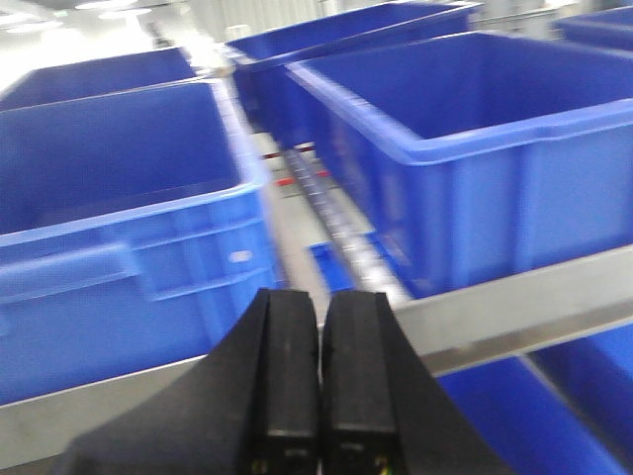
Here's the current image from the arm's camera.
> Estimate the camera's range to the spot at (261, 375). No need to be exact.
Approximately 3 in.
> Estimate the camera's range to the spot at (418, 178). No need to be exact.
Approximately 17 in.
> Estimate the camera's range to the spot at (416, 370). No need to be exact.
Approximately 3 in.
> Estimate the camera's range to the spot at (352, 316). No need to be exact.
Approximately 4 in.
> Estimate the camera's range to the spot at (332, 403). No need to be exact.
Approximately 3 in.
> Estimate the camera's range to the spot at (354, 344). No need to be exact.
Approximately 4 in.
